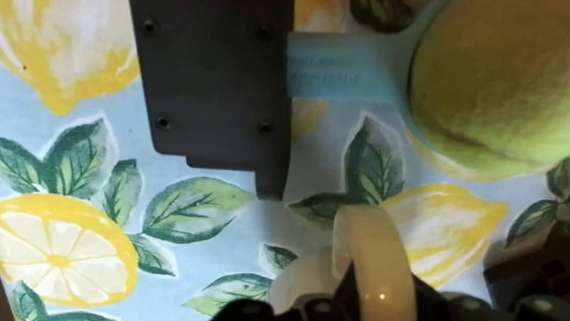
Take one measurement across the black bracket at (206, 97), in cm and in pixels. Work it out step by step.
Actual size ~ 4.8 cm
Edges: (145, 97), (289, 97)
Apparent size = 289 - 145 = 144 px
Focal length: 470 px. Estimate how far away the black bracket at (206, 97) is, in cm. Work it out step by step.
Depth = focal length * actual size / apparent size = 470 * 4.8 / 144 = 15.7 cm
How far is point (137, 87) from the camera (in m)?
0.201
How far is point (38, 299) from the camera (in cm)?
27.4
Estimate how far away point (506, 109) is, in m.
0.140
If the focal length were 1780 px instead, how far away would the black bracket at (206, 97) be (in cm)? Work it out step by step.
Depth = focal length * actual size / apparent size = 1780 * 4.8 / 144 = 59.3 cm
